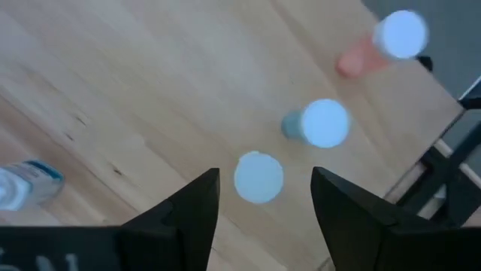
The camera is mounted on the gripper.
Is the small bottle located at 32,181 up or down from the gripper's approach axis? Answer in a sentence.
In gripper coordinates, pointing straight at the small bottle located at 32,181 requires the gripper to move down.

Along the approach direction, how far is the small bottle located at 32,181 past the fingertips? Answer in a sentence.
Along where the gripper points, the separation between its tips and the small bottle located at 32,181 is 5.7 inches.

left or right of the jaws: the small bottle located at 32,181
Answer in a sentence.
With respect to the fingers, the small bottle located at 32,181 is located on the left.

